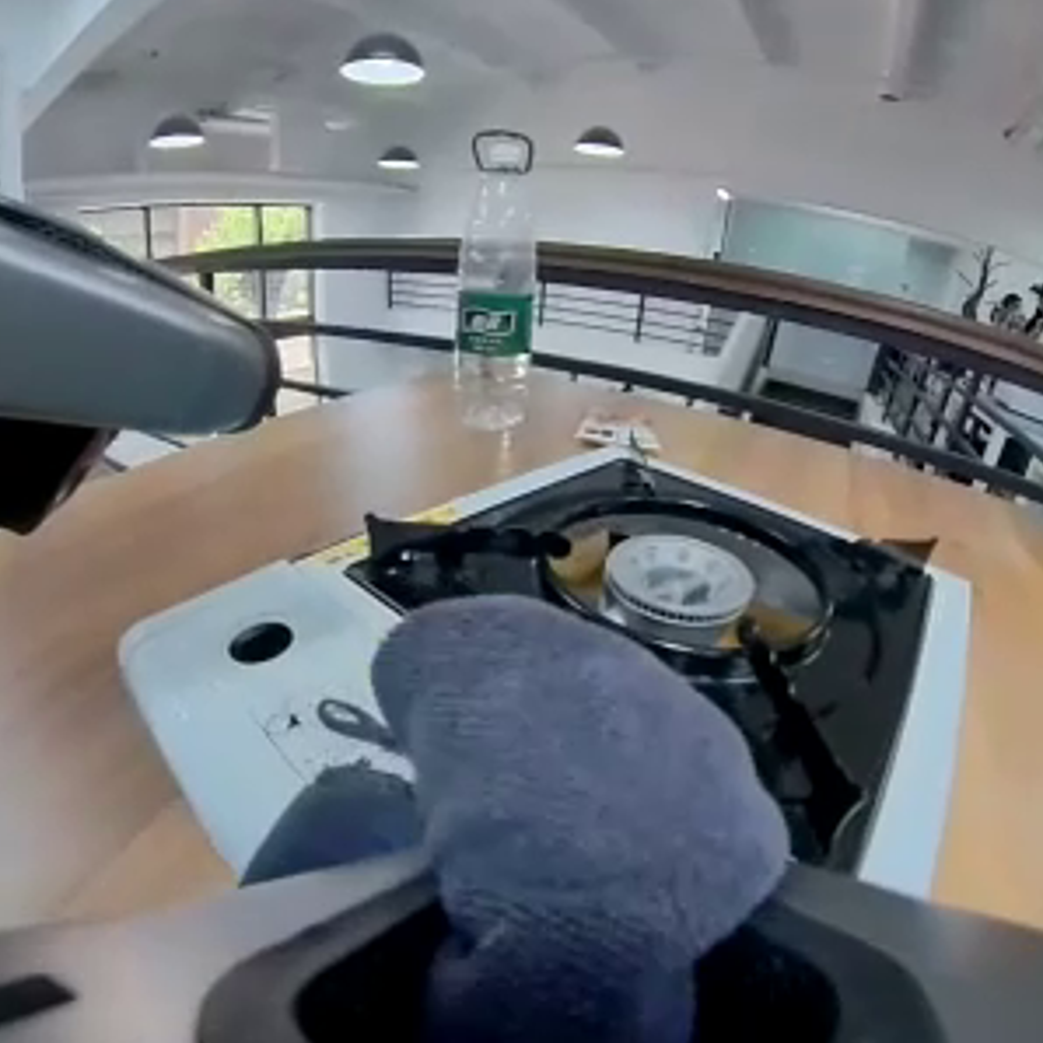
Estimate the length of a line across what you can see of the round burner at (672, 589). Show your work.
Actual size ≈ 6.4 cm
Opposite edges: (602, 568), (746, 612)
Size in the image = sqrt((746 - 602)^2 + (612 - 568)^2) = 151 px
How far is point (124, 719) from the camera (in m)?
0.209
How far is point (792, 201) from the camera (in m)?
4.565
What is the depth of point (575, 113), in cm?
457.8
